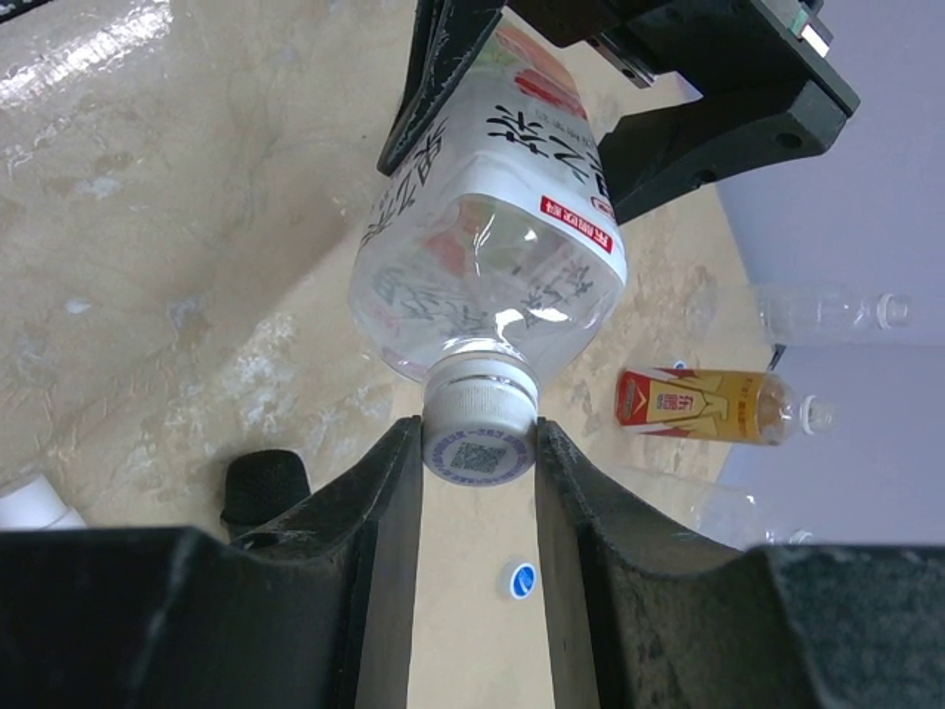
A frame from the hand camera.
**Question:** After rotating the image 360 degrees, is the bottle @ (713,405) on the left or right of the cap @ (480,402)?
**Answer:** right

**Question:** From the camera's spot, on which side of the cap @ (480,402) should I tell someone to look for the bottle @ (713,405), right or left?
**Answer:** right

